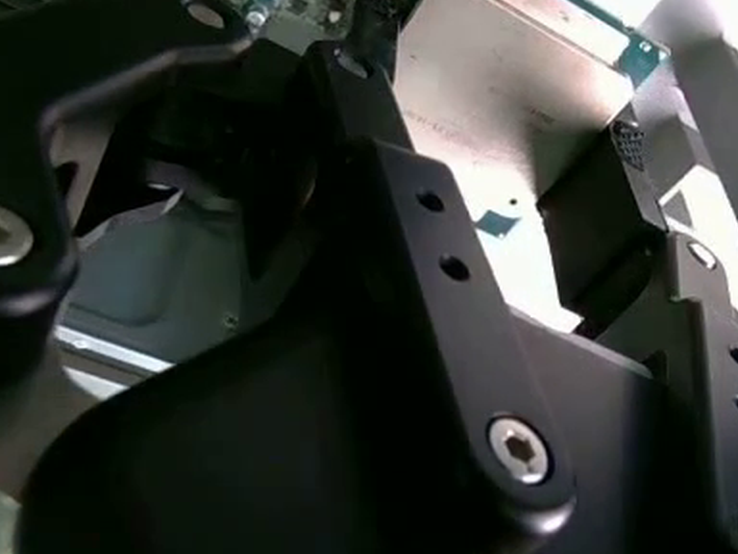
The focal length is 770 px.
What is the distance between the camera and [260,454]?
67mm

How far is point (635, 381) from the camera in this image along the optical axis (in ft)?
0.311

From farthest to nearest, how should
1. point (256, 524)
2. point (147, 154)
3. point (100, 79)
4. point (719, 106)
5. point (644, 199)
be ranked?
point (719, 106)
point (644, 199)
point (147, 154)
point (100, 79)
point (256, 524)

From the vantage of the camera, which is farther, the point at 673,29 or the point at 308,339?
the point at 673,29

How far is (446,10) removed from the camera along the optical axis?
0.444 ft

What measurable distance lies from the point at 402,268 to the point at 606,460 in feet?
0.102

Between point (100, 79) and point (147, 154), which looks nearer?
point (100, 79)

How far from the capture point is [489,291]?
82mm

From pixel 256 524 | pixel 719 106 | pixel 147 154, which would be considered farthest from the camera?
pixel 719 106

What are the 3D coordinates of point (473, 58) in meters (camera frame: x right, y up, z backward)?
(0.020, 0.041, -0.140)

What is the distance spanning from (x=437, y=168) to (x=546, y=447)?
0.129ft

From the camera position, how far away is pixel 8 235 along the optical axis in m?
0.067

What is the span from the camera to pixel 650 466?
0.085 m

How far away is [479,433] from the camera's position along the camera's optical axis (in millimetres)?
66

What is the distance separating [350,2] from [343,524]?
31.1 centimetres

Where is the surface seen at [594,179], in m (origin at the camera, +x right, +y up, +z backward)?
(0.045, 0.019, -0.149)

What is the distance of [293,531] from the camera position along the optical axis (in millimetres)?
63

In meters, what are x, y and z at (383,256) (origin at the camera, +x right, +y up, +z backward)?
(0.002, 0.002, -0.083)

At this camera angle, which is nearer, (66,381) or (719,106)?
(66,381)

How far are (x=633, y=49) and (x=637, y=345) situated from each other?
63 mm

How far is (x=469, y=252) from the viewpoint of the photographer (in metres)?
0.086

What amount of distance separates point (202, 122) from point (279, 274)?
0.024 meters

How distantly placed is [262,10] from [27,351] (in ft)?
0.992
